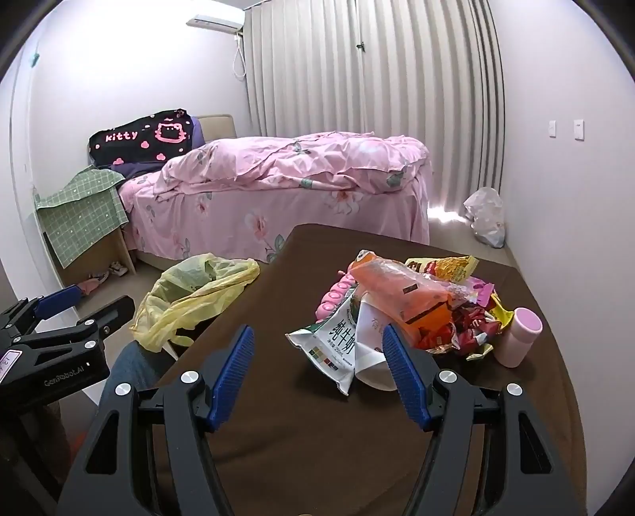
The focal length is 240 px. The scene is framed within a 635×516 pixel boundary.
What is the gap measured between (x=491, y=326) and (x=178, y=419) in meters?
0.288

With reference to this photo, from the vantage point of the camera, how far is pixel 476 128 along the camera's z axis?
62.60 inches

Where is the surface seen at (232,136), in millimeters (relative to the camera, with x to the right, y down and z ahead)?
(-937, -1412, 2288)

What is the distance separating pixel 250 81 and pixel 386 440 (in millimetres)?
3276

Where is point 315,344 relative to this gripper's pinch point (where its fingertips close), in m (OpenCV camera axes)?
(-0.004, 0.039, 0.097)

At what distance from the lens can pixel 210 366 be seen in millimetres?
82

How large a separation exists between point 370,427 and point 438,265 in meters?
0.235

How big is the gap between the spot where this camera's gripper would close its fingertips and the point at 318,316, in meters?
0.177

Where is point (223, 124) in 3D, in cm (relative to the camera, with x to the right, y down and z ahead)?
(-102.2, -152.4, 217.2)

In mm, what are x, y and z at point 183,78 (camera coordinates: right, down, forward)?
(-1326, -1844, 1596)

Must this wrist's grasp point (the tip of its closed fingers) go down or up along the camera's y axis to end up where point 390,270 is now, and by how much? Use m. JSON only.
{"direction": "up", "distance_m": 0.033}

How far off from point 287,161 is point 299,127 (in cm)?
200.5

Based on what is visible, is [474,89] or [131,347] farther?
[474,89]

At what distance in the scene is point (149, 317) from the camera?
32.8cm

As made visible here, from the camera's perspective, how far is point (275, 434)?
18.3 centimetres

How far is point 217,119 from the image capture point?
2087 millimetres

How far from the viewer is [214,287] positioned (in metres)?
0.327

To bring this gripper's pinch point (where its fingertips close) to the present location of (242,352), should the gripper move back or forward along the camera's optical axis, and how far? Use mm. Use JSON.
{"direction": "back", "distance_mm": 30}

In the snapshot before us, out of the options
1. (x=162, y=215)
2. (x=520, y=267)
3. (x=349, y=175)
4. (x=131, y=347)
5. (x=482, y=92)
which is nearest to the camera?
(x=131, y=347)

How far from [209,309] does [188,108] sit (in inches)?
96.24

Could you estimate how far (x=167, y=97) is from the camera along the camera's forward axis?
5.050ft

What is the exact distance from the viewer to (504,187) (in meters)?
1.601

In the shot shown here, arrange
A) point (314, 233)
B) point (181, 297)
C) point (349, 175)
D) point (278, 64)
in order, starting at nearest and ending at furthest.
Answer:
point (181, 297), point (314, 233), point (349, 175), point (278, 64)

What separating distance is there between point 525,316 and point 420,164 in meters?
0.782

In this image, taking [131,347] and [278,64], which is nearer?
[131,347]

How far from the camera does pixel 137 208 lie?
1183mm

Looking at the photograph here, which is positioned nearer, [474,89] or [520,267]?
[520,267]
